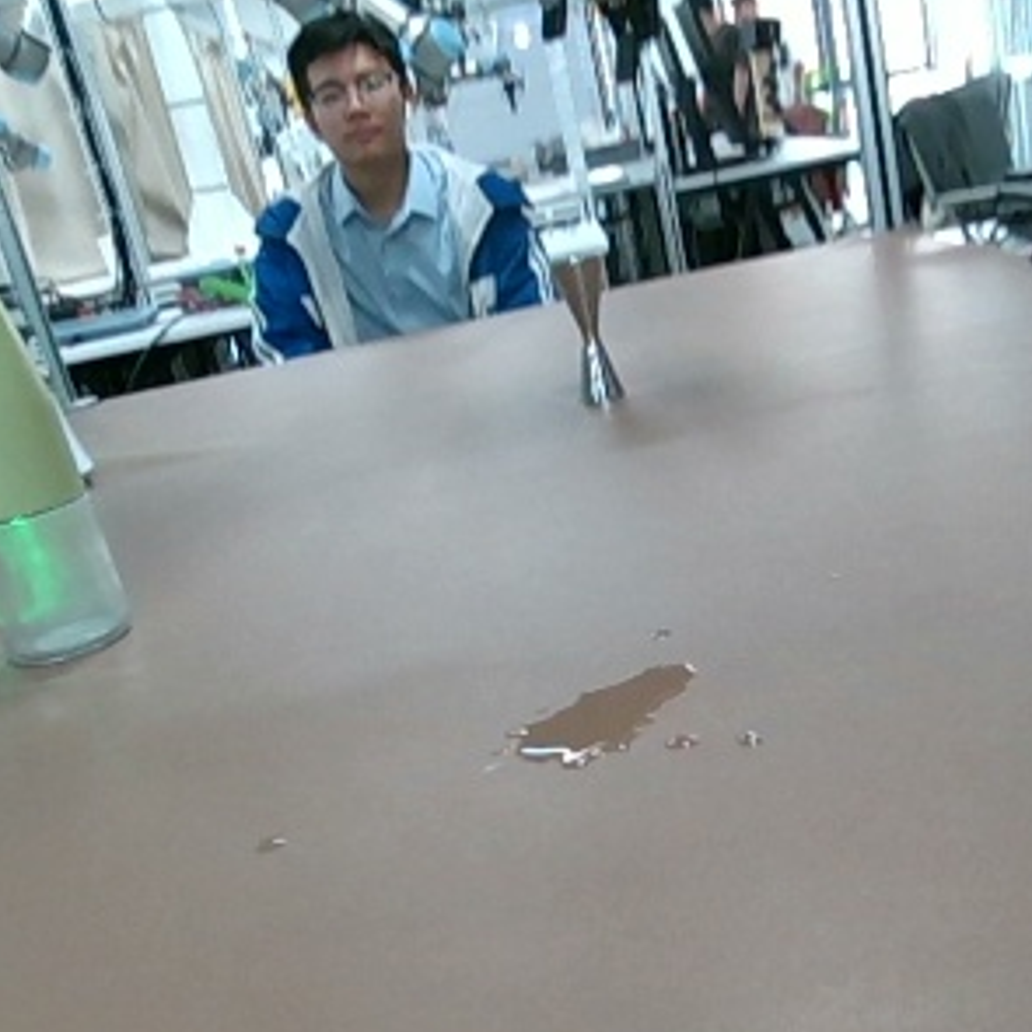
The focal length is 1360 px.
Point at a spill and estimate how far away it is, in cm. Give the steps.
Location: (603, 718)
Edge pixels: (523, 755), (685, 687)
Size in pixels = sqrt((685 - 523)^2 + (755 - 687)^2) = 176 px
Physical size: about 7.4 cm
Depth = focal length * physical size / size in pixels = 1360 * 7.4 / 176 = 57.2 cm
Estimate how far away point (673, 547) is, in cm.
73.5
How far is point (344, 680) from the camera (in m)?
0.65
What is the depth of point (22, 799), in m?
0.59
